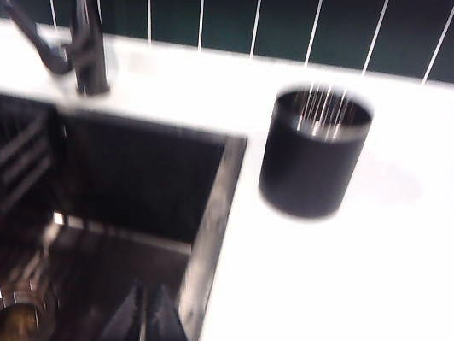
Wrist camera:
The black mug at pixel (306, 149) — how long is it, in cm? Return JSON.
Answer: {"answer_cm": 12.5}
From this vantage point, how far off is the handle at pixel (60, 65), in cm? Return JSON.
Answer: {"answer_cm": 46.9}
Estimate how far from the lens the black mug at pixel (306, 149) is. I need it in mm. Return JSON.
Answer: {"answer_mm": 329}
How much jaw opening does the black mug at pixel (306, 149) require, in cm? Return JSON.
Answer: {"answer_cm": 7.9}
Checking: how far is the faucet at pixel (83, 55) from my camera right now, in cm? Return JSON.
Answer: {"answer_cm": 49.9}
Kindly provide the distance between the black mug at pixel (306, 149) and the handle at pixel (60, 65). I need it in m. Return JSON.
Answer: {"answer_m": 0.307}
